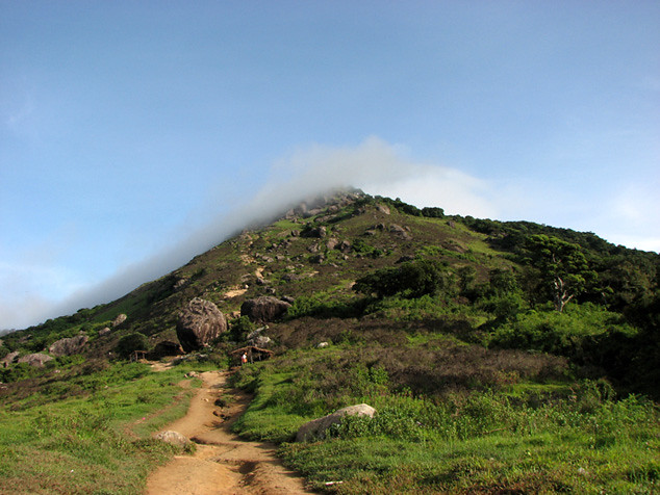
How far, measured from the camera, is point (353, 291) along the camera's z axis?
5659 centimetres

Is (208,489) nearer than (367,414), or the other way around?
(208,489)

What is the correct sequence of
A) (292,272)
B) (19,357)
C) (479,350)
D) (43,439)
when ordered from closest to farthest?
(43,439), (479,350), (19,357), (292,272)

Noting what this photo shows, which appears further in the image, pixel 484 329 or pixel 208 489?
pixel 484 329

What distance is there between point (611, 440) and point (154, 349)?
43257mm

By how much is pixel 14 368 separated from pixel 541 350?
51.2 metres

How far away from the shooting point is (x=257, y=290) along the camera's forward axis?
205 feet

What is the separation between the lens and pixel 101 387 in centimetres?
2570

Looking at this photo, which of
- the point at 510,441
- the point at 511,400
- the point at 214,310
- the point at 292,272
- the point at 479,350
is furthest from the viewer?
the point at 292,272

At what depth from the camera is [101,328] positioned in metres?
70.5

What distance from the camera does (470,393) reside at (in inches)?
547

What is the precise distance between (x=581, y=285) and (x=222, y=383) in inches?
1239

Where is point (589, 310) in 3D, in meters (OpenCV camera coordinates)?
(22.03, 5.34, 33.47)

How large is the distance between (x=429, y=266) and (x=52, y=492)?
142ft

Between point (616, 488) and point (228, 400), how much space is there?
20262mm

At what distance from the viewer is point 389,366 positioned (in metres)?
19.6

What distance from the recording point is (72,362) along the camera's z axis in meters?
46.0

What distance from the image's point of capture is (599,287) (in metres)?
39.3

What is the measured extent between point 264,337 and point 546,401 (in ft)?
94.1

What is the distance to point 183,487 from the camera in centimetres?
880

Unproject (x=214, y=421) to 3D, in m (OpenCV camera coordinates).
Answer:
(-5.37, 8.13, 18.41)

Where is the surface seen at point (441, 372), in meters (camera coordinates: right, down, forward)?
(4.83, 5.42, 17.05)

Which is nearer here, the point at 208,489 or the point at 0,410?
the point at 208,489
